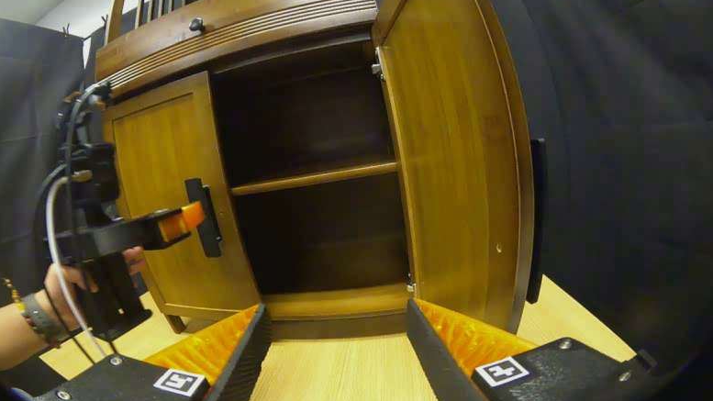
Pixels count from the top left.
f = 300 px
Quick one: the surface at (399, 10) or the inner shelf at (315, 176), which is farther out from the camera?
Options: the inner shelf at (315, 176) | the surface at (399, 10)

the inner shelf at (315, 176)

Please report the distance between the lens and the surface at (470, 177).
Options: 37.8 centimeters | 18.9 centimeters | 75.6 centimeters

18.9 centimeters

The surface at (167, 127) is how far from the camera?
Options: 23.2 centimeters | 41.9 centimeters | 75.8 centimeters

41.9 centimeters

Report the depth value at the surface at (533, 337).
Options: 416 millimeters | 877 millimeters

416 millimeters

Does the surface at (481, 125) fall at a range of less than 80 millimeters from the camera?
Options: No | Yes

No

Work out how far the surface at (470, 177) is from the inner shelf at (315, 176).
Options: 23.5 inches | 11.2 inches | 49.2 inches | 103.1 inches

11.2 inches

